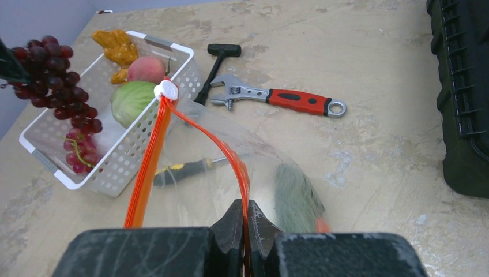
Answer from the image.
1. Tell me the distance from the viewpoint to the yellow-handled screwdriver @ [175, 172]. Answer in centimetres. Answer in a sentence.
The estimated depth of the yellow-handled screwdriver @ [175, 172] from the camera is 42.7 cm.
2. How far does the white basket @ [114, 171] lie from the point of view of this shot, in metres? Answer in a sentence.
Seen from the camera, the white basket @ [114, 171] lies at a depth of 0.393 m.
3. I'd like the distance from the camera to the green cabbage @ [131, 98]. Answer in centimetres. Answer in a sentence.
The green cabbage @ [131, 98] lies at roughly 41.3 cm from the camera.
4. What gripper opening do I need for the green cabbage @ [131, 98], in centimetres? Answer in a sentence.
A gripper closing on the green cabbage @ [131, 98] needs an opening of about 8.3 cm.
